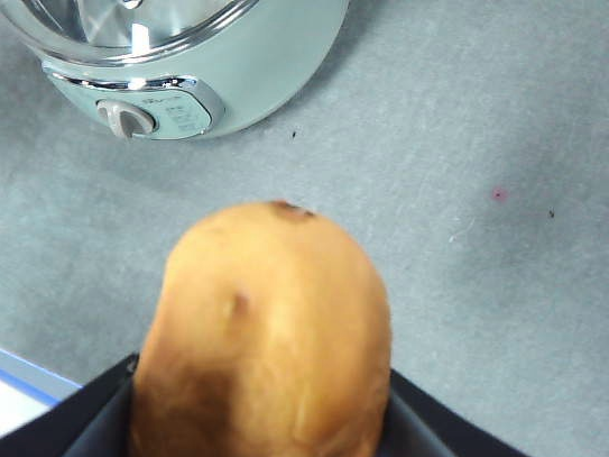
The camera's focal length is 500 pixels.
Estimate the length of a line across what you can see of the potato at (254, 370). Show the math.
Real span ≈ 5.1 cm
Endpoints: (137, 367), (389, 375)
Span in the image = √((389 − 137)² + (375 − 367)²) = 252 px
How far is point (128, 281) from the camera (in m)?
0.431
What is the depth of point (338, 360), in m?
0.089
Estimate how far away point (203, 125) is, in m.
0.357
